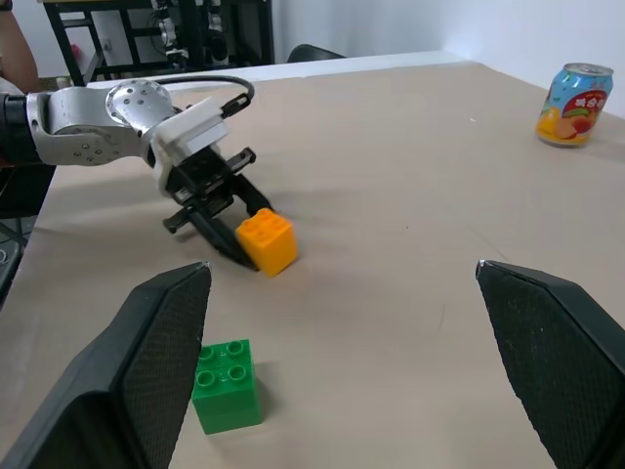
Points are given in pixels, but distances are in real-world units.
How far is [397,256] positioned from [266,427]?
0.17 m

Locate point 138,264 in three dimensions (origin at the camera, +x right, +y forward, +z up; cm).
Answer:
(-14.0, 31.9, -2.5)

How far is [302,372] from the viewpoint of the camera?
23.4cm

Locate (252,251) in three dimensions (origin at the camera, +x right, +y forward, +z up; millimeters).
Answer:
(-42, 296, -13)

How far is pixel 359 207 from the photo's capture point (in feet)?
1.23

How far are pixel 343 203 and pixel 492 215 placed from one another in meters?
0.14

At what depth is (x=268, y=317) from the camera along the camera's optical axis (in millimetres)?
269

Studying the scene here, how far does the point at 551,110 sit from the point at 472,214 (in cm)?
22.9

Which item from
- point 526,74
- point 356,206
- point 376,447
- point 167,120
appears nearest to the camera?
point 376,447

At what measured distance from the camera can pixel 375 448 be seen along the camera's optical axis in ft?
0.65

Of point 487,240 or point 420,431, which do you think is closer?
point 420,431

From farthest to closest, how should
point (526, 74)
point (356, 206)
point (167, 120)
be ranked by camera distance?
point (526, 74)
point (356, 206)
point (167, 120)

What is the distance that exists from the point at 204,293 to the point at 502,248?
0.973 ft

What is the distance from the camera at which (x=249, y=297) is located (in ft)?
0.93

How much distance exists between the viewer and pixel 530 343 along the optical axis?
78 mm

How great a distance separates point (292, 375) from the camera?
0.764 feet

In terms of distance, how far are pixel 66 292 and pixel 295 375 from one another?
0.631 ft

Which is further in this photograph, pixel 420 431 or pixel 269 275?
pixel 269 275

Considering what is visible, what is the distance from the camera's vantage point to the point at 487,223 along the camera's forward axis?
13.88 inches

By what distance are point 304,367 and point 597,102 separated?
469 millimetres

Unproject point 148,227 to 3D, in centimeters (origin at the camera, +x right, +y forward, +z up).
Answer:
(-14.8, 35.9, 0.7)

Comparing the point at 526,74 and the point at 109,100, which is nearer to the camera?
the point at 109,100

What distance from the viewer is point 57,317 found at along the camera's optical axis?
274mm
